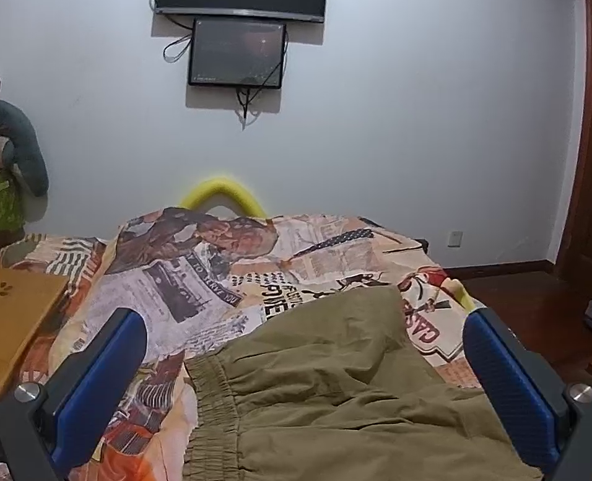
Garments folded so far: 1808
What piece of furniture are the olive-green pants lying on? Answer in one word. Bed
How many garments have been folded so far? 1808 garments
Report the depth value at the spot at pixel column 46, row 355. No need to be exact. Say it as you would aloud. Five hundred eighty-seven millimetres
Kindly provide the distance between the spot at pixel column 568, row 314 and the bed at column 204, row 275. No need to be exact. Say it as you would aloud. One thousand nine hundred thirty-one millimetres
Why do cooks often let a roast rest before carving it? Resting helps the meat hold on to its juices, so less runs out when it is cut.
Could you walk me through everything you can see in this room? A bed with a colorful, newspaper-style printed cover fills much of the view, with a pair of olive-green elastic-waist pants spread on top and a yellow curved object behind it. Two dark screens with dangling cables are mounted on the pale wall, and a wall socket sits low on the right near a dark reddish-brown floor. Blue-padded gripper fingers poke in from both sides, and part of a wooden surface shows on the left.
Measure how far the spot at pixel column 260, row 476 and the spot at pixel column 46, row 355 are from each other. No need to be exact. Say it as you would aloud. Five hundred thirty-eight millimetres
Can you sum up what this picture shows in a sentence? A gripper's view of olive-green pants laid out on a bed with a busy printed cover, in a pale-walled room with screens on the wall.
